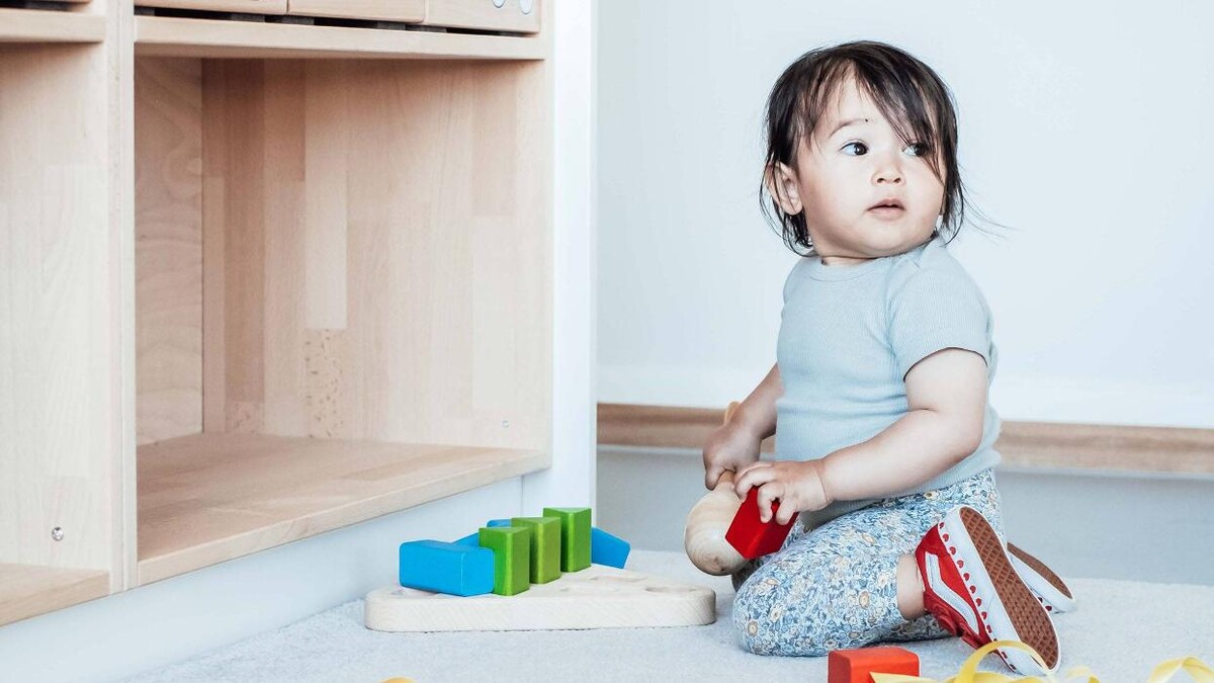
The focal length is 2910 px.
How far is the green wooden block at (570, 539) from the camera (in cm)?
234.7
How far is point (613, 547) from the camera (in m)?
2.420
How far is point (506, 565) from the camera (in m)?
2.256
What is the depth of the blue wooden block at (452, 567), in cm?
224.9
